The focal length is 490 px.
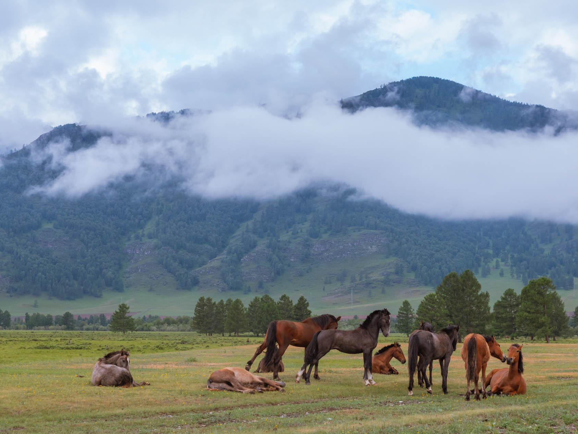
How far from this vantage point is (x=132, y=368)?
31199 mm

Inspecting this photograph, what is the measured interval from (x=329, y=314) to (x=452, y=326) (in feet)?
20.8

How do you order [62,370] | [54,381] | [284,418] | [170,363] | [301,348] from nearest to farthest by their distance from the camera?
1. [284,418]
2. [54,381]
3. [62,370]
4. [170,363]
5. [301,348]

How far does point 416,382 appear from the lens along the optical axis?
80.2 feet

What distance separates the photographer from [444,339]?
71.4 feet

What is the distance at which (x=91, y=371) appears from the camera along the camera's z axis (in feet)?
99.6

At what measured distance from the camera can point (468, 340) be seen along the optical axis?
1934 centimetres

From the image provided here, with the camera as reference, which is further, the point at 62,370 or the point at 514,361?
the point at 62,370

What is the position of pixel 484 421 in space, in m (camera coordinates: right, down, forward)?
(5.43, 5.71, 13.60)

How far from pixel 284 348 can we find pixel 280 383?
477 cm

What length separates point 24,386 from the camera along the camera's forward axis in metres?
22.1

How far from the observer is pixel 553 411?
589 inches

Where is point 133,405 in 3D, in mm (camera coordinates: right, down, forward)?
(-5688, 6917, 18052)

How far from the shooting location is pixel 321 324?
27.1m

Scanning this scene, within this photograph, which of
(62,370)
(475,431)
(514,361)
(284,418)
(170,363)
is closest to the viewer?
(475,431)

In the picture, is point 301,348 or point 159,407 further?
point 301,348

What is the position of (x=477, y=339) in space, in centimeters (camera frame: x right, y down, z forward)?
(753, 491, 1954)

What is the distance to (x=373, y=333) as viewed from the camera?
935 inches

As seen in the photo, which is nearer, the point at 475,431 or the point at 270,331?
the point at 475,431

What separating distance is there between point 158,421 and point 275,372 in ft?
31.2

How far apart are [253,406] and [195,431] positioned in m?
4.67

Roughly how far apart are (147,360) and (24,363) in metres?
9.32

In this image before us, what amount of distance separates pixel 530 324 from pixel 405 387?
2578 inches
